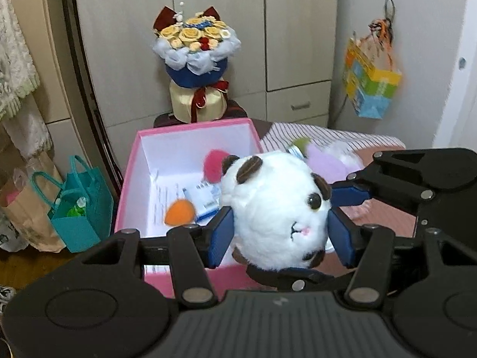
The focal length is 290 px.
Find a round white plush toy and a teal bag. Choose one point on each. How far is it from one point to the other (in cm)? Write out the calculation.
Round white plush toy: at (280, 204), depth ≈ 14.4 cm
Teal bag: at (86, 230), depth ≈ 79.9 cm
Difference across the image ≈ 72.7 cm
Depth difference = 79.9 - 14.4 = 65.5 cm
Distance = sqrt(difference across the image^2 + depth difference^2) = sqrt(72.7^2 + 65.5^2) = 97.9 cm
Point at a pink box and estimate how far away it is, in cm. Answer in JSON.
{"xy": [166, 158], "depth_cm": 49.5}
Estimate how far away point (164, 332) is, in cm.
4.6
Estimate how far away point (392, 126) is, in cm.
101.2
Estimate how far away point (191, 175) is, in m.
0.52
